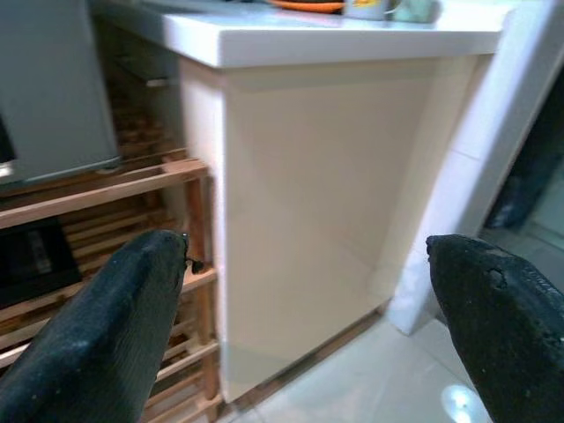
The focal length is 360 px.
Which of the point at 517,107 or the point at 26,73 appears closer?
the point at 26,73

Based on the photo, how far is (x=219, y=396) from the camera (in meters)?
0.79

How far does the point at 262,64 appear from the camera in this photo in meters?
0.37

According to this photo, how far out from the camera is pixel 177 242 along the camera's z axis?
0.09 meters

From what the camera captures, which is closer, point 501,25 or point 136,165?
point 136,165

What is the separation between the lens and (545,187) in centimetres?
99.3

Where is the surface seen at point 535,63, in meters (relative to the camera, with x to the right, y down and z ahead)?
(0.458, -0.259, 0.643)

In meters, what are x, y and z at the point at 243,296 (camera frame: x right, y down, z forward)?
(-0.064, 0.147, 0.580)

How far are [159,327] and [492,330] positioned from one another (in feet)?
0.23

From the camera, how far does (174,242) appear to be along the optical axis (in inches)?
3.50

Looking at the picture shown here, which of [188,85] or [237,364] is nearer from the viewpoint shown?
[188,85]

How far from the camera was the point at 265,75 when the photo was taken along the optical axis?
0.39 meters

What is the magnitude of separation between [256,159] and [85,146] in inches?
7.45

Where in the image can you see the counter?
(335, 36)

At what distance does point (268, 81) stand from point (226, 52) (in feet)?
0.21

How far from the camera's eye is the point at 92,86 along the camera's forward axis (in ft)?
1.09

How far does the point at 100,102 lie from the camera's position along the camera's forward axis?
34.3 centimetres
